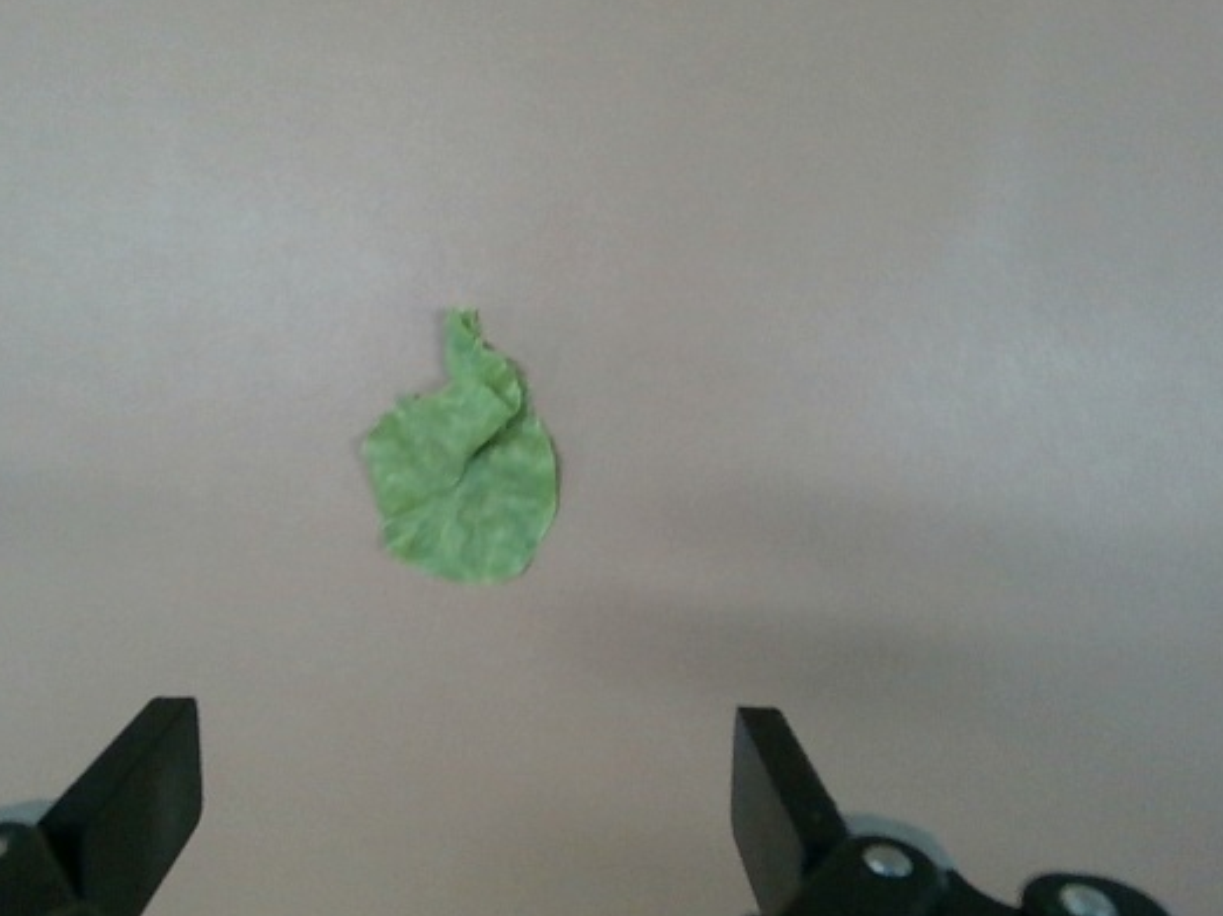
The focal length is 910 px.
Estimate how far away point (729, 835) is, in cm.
51.4
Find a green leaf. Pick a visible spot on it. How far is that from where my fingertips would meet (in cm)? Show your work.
Where the fingertips would meet: pixel (468, 751), depth ≈ 16.4 cm
Green leaf: pixel (462, 469), depth ≈ 50.5 cm
Ahead = object depth - fingertip depth = 50.5 - 16.4 = 34.1 cm
Right of the fingertips ≈ -2.4 cm
Down from the fingertips ≈ -2.8 cm
Total distance = √(ahead² + right² + down²) = √(34.1² + (-2.4)² + (-2.8)²) = 34.3 cm
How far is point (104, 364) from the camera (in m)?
0.510
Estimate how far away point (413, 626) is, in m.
0.512
